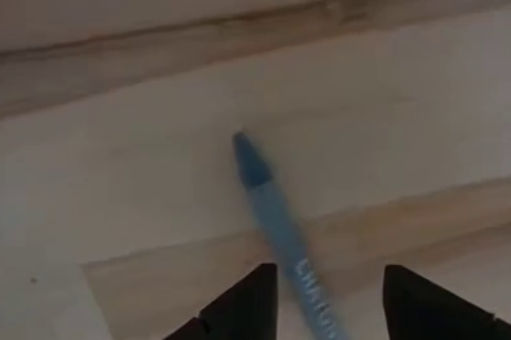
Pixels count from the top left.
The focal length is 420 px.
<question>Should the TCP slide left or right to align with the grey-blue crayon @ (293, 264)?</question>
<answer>left</answer>
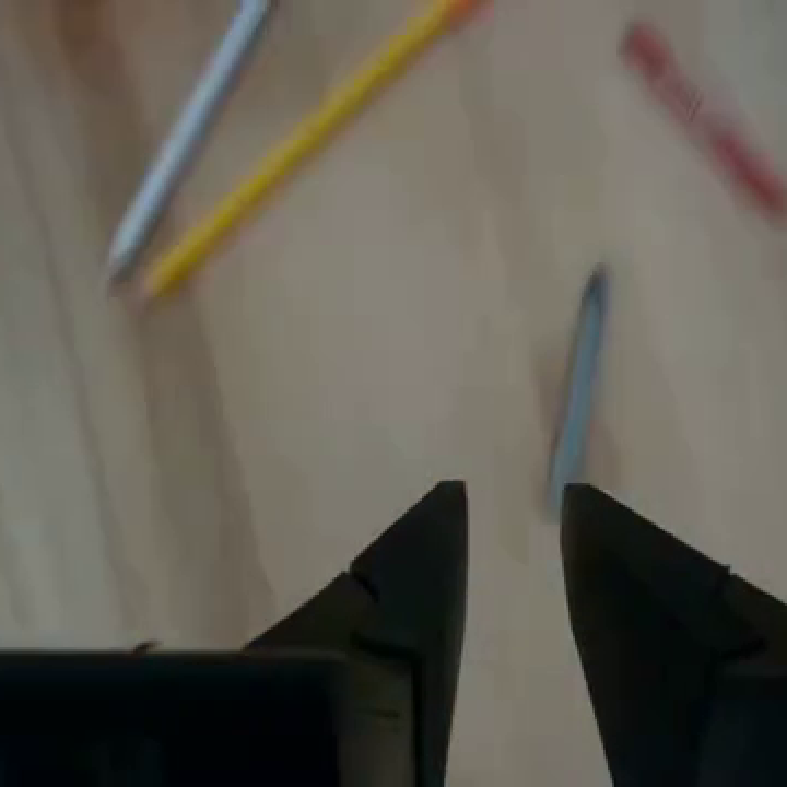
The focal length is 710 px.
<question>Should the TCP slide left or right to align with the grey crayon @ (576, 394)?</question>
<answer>right</answer>
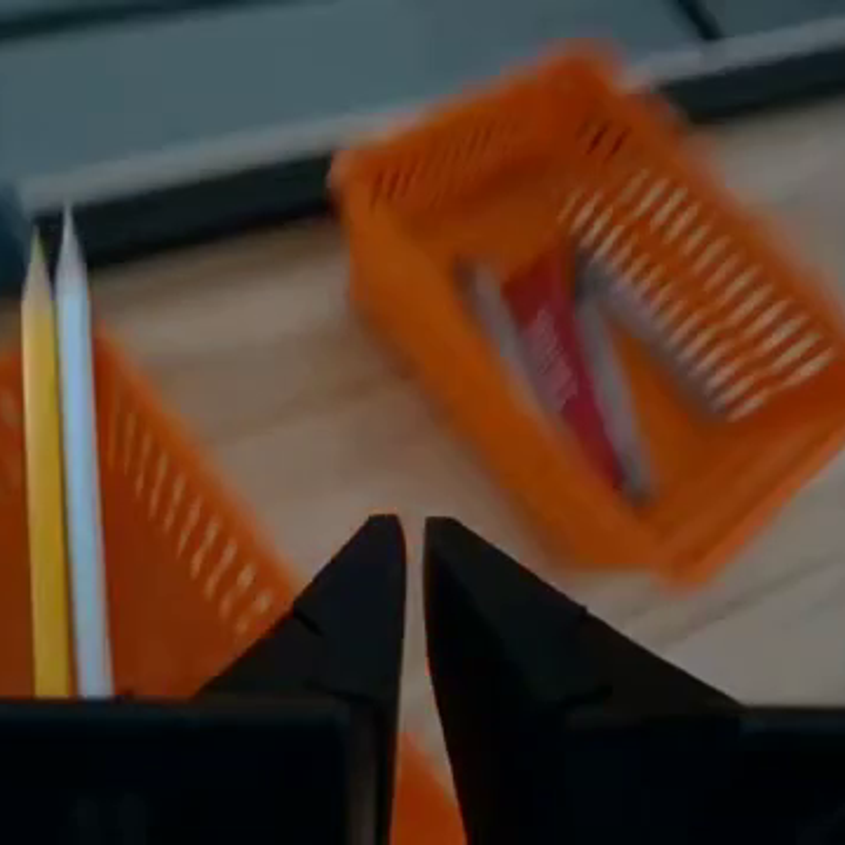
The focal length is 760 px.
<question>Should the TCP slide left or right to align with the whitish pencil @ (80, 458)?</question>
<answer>left</answer>
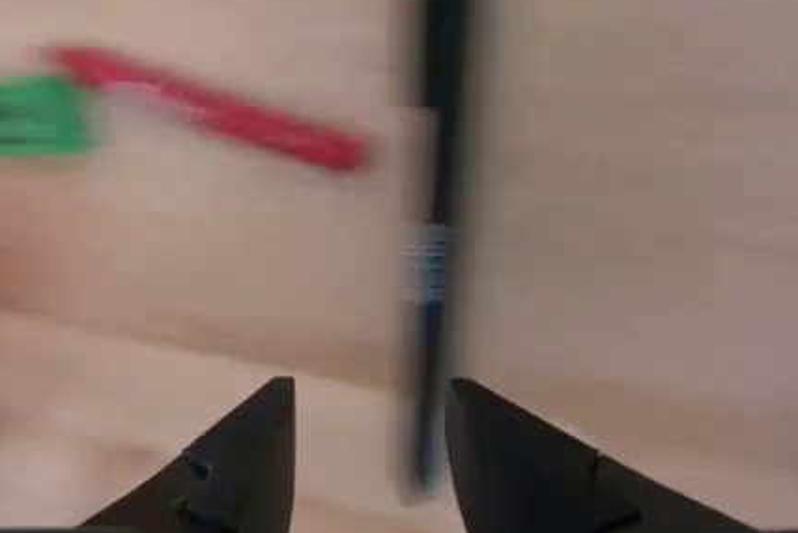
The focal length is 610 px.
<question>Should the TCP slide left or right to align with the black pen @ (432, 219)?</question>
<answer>right</answer>
